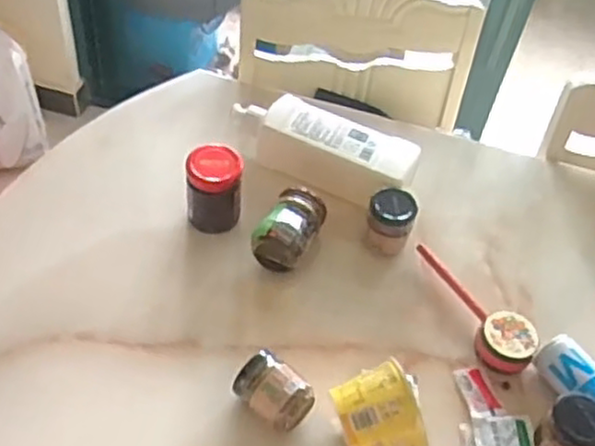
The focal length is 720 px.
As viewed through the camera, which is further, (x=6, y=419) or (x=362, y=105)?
(x=362, y=105)

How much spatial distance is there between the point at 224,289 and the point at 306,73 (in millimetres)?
438

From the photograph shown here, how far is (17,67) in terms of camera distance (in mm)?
1759

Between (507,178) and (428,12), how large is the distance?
0.929ft

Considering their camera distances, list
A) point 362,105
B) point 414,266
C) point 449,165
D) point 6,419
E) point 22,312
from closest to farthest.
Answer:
point 6,419, point 22,312, point 414,266, point 449,165, point 362,105

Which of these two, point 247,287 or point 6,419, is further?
point 247,287

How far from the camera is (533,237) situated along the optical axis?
0.946 meters

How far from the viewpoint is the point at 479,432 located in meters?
0.763

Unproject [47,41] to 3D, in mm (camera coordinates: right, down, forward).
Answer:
(-691, -500, 1992)

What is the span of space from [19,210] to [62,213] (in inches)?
1.99

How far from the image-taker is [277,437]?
29.31 inches

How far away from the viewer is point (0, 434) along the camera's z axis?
0.716m

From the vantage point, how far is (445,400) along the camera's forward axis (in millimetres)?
783

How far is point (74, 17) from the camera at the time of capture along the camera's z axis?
1.946m

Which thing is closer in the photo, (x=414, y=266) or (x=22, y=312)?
(x=22, y=312)

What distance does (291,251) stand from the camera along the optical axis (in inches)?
33.09

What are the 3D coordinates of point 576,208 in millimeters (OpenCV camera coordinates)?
(374, -19, 974)

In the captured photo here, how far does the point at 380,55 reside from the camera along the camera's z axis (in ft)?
3.744

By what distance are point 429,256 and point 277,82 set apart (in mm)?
423

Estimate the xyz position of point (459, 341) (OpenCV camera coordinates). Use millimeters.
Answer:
(190, 139, 852)

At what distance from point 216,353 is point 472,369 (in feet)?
0.952

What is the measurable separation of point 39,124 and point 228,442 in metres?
1.353

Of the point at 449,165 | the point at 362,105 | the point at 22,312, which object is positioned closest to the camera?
the point at 22,312
